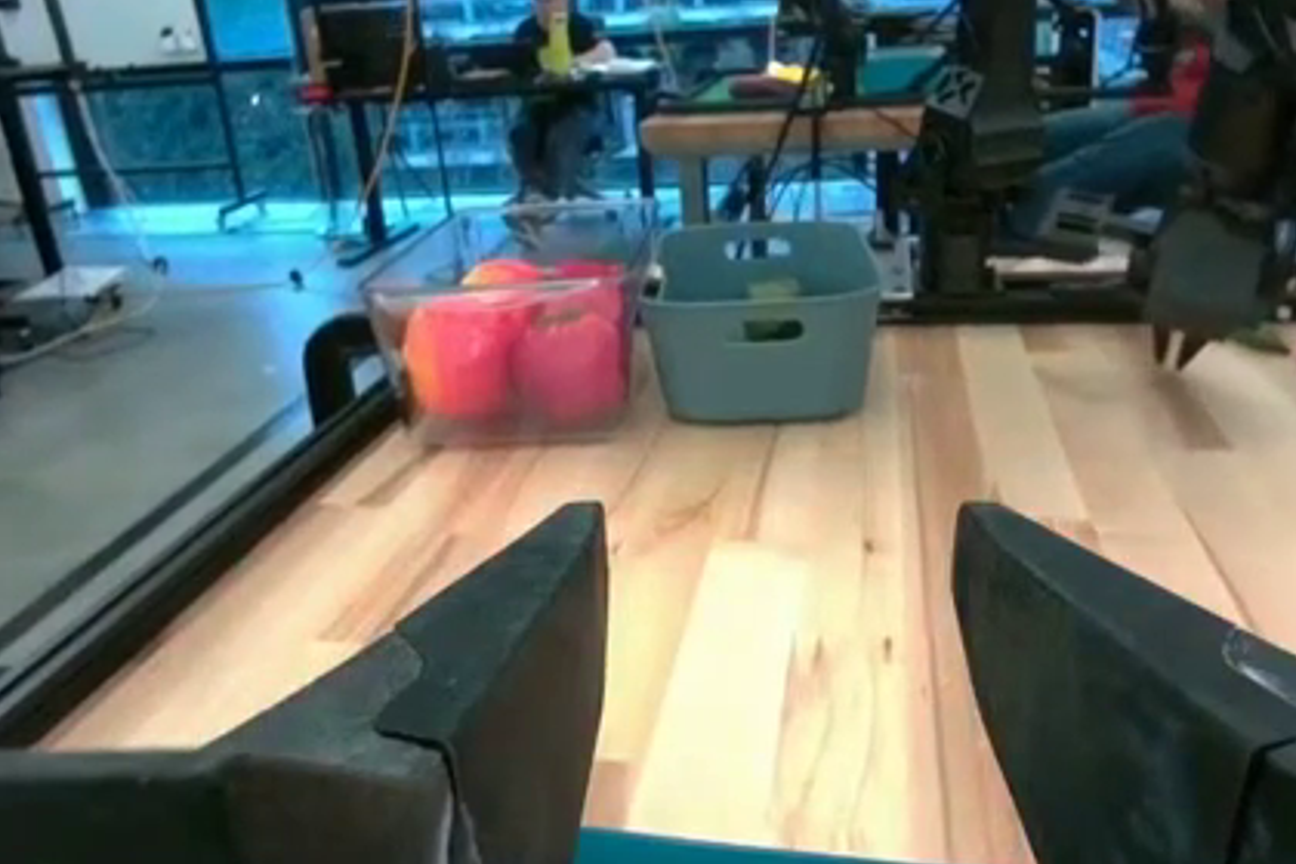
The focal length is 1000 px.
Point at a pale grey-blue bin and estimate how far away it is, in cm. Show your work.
Location: (735, 381)
Edges: (646, 322), (874, 322)
Apparent span = 874 - 646 = 228 px
True span ~ 13.0 cm
Distance = focal length * true span / apparent span = 1000 * 13.0 / 228 = 57.0 cm
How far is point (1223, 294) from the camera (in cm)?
50.1
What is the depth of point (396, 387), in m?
0.60
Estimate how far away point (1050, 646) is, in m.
0.08
